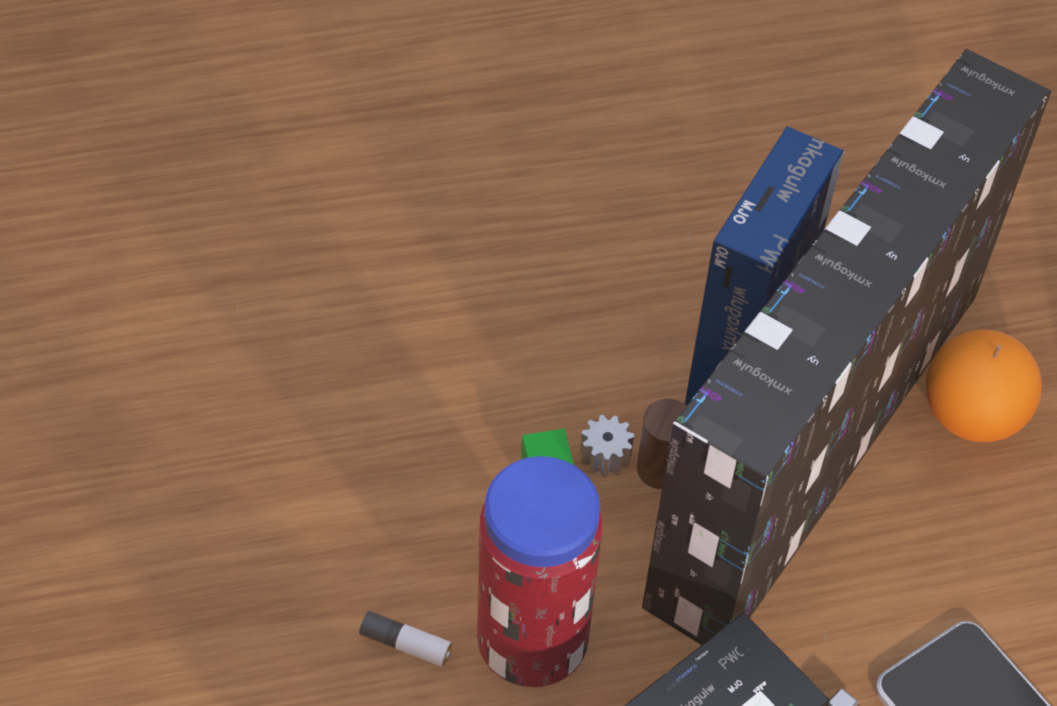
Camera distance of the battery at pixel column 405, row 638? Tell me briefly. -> Roughly 107.7 cm.
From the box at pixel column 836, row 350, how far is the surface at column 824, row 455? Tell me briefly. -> Best guess: 8.8 cm.
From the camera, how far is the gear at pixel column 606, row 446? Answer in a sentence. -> The depth is 114.3 cm.
